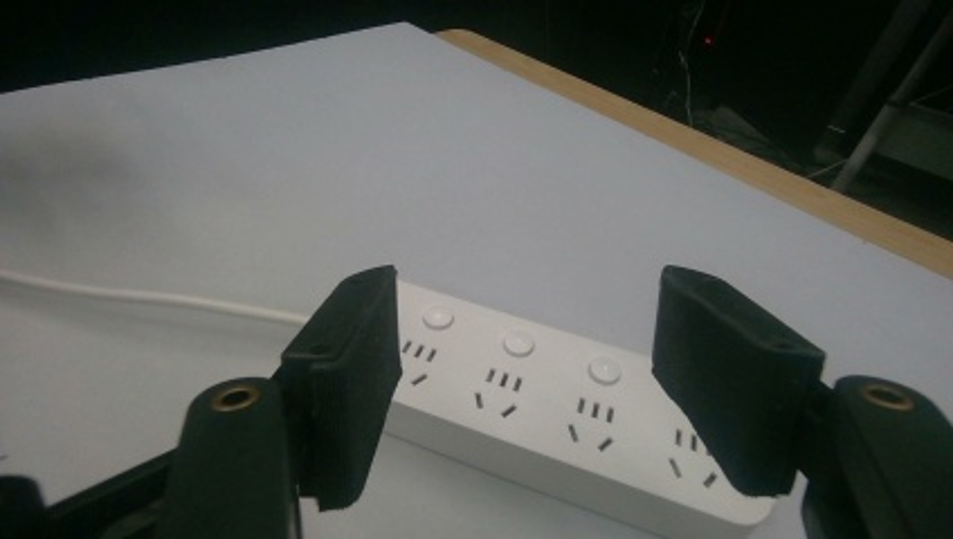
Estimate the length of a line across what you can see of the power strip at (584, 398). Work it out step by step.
Real span: about 7.2 cm
Edges: (550, 492), (604, 344)
Span in the image = sqrt((604 - 550)^2 + (492 - 344)^2) = 158 px
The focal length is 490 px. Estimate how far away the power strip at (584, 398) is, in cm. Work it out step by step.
Distance from the camera = focal length * real span / span in the image = 490 * 7.2 / 158 = 22.3 cm
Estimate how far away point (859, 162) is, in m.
1.419
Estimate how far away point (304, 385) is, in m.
0.067
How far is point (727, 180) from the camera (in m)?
0.419
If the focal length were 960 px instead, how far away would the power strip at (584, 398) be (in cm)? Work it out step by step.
Distance from the camera = focal length * real span / span in the image = 960 * 7.2 / 158 = 43.7 cm
